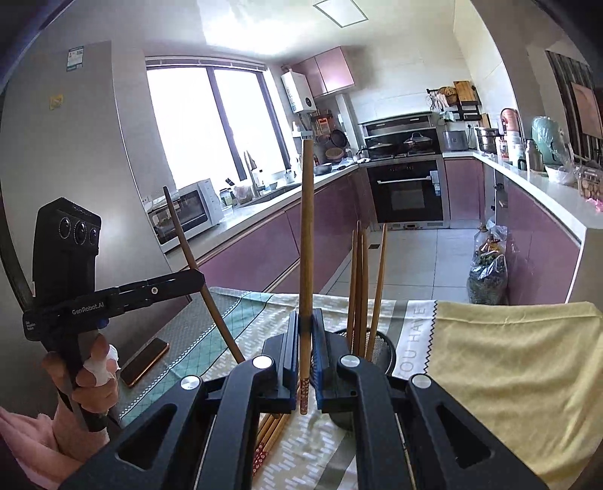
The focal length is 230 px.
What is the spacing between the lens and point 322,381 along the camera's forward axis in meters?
0.07

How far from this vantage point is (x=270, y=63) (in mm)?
1885

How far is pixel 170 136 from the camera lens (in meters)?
1.29

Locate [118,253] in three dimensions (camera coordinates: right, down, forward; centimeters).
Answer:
(-54.1, -2.1, 52.4)

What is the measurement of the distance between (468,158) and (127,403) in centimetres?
261.1

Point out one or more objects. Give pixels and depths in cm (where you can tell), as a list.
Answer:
- phone (144, 361): 40.1 cm
- floor (449, 267): 154.7 cm
- grey fridge (57, 150)
- black mesh holder (386, 345)
- light wooden chopstick (306, 234)
- yellow cloth (521, 376)

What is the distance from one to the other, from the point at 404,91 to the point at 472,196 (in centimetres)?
143.7

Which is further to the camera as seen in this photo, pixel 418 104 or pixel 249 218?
pixel 418 104

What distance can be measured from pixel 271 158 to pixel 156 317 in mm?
2059

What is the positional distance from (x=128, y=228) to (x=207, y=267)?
389 millimetres

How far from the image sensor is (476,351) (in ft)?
0.77

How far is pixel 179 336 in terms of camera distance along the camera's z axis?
18.71 inches

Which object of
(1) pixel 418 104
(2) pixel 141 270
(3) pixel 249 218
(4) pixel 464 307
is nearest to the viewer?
(4) pixel 464 307

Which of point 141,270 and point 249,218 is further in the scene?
point 249,218

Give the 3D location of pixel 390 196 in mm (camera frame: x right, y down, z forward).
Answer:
(930, -682, 2261)

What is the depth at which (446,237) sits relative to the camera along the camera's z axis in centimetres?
195.2

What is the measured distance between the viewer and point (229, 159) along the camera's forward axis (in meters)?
1.78

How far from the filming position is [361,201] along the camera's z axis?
2.41 m
